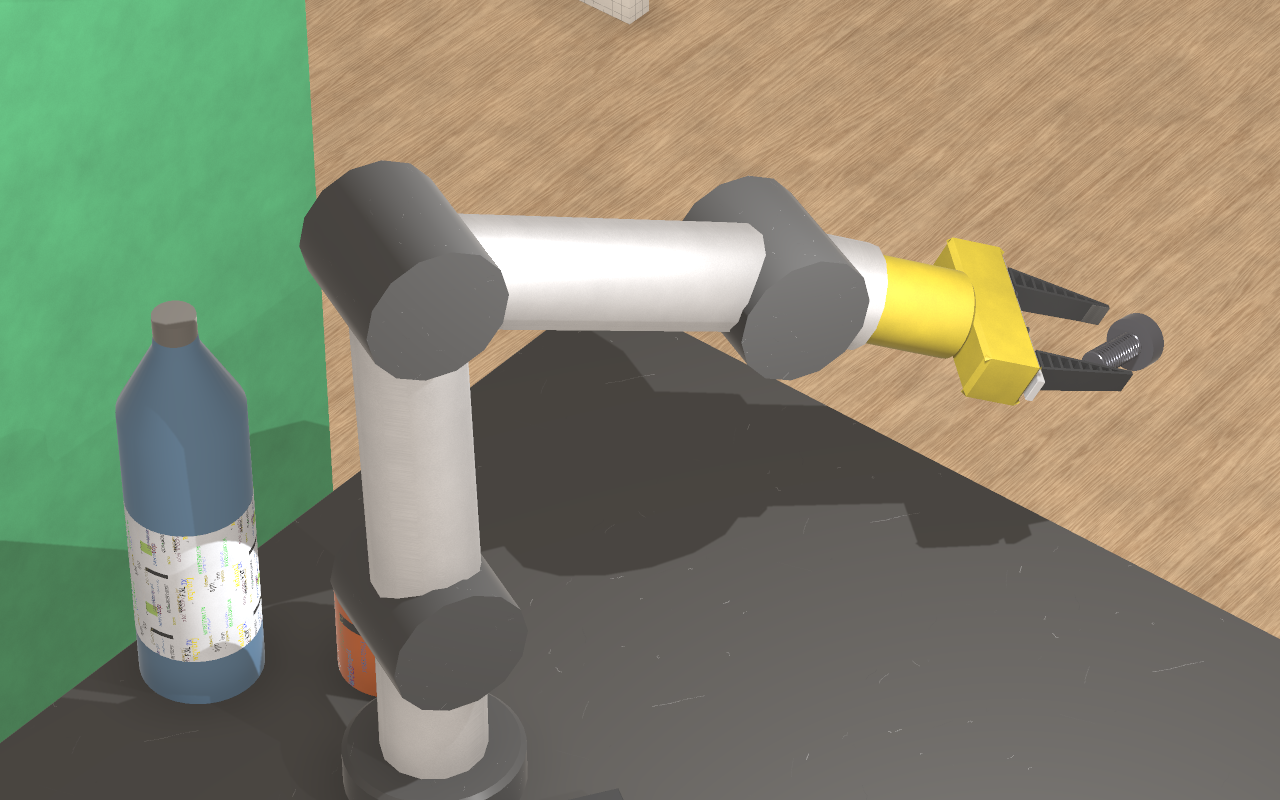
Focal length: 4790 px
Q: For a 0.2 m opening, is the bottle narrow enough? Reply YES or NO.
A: YES.
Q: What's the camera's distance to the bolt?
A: 3.31 m.
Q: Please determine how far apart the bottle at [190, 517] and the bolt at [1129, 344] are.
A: 0.66 m.
